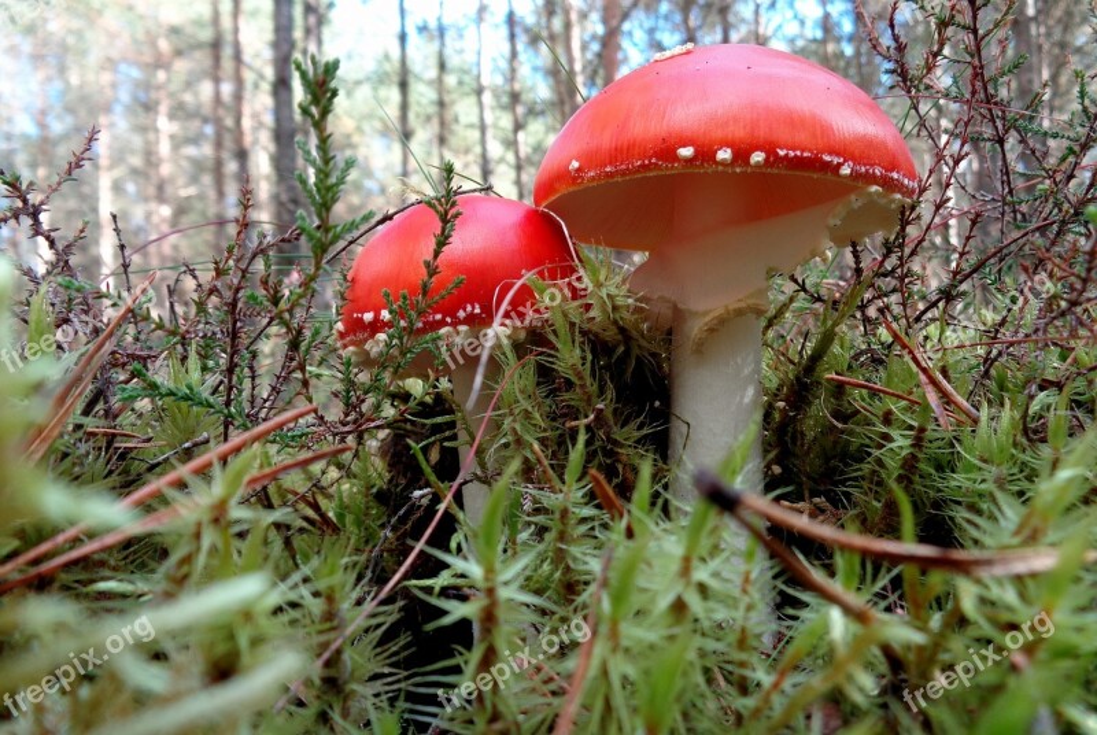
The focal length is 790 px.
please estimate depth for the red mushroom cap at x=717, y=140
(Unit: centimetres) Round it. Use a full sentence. Looking through the camera, the red mushroom cap at x=717, y=140 is about 17 centimetres away.
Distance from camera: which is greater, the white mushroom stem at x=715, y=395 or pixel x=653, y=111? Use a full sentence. Between the white mushroom stem at x=715, y=395 and pixel x=653, y=111, the more distant from the lens is the white mushroom stem at x=715, y=395.
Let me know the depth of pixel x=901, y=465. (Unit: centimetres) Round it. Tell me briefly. In camera coordinates, pixel x=901, y=465 has a depth of 18 centimetres.
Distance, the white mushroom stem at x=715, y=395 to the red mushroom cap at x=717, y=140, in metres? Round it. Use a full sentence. The white mushroom stem at x=715, y=395 and the red mushroom cap at x=717, y=140 are 0.07 metres apart.
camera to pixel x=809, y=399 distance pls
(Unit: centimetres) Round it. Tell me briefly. The depth of pixel x=809, y=399 is 21 centimetres.
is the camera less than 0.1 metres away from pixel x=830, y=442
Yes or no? No.
